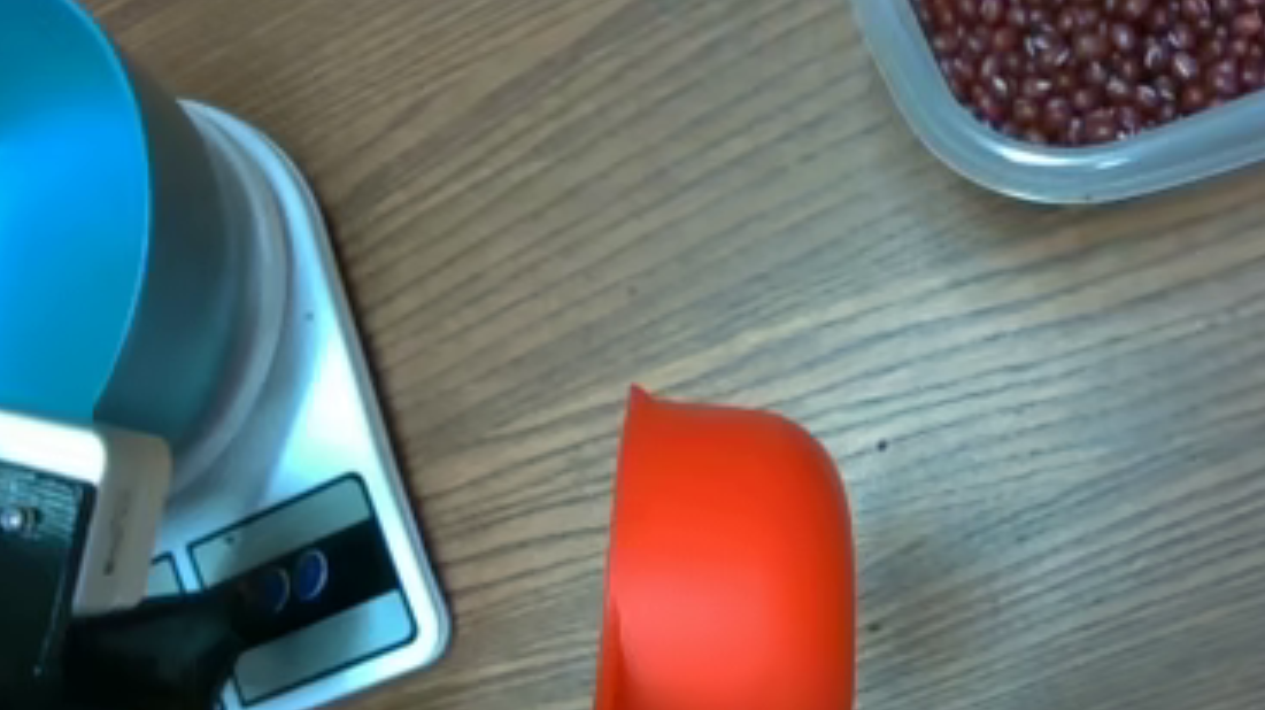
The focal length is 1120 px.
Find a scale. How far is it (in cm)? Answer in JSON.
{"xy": [287, 515], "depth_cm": 35.3}
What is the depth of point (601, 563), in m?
0.342
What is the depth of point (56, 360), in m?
0.367
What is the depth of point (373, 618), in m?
0.345
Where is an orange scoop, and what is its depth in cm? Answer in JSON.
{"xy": [725, 642], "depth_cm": 12.5}
